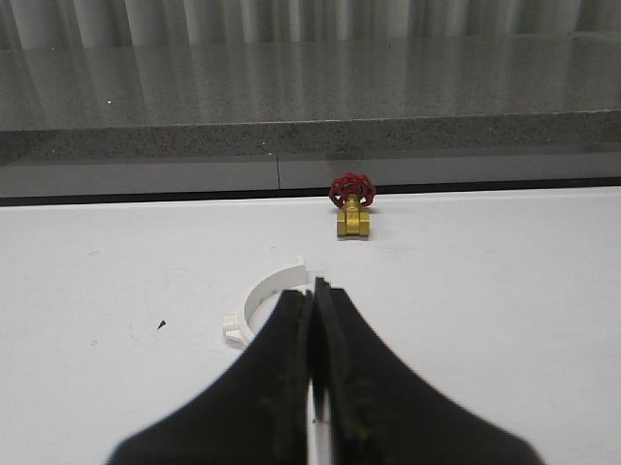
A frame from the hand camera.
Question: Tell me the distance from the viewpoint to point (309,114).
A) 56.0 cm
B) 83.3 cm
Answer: A

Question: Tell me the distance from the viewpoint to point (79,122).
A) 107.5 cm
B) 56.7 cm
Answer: B

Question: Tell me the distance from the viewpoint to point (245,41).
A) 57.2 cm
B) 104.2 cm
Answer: B

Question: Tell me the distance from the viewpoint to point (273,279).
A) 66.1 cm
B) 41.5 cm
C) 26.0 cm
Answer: B

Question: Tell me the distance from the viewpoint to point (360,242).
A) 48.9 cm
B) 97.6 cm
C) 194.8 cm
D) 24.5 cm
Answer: A

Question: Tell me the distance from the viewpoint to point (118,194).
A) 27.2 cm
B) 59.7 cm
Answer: B

